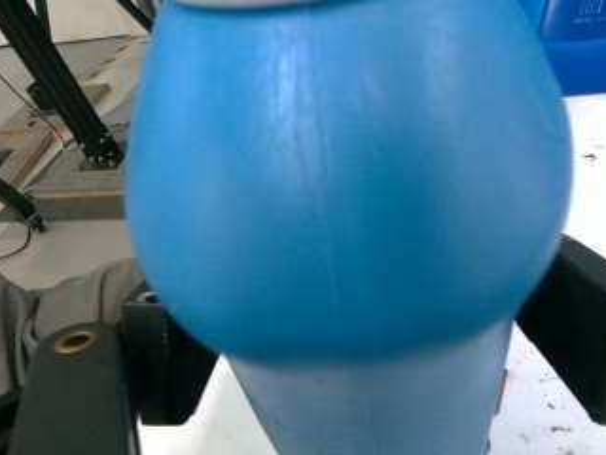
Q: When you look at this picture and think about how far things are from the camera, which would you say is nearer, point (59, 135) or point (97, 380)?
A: point (97, 380)
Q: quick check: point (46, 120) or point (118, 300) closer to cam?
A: point (118, 300)
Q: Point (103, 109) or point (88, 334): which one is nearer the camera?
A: point (88, 334)
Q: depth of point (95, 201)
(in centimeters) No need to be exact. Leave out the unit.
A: 150
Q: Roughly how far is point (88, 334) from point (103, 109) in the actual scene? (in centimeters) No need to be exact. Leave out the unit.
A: 224
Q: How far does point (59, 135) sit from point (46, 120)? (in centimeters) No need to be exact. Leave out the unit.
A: 18
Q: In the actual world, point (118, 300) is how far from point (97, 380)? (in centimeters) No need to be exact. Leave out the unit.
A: 36
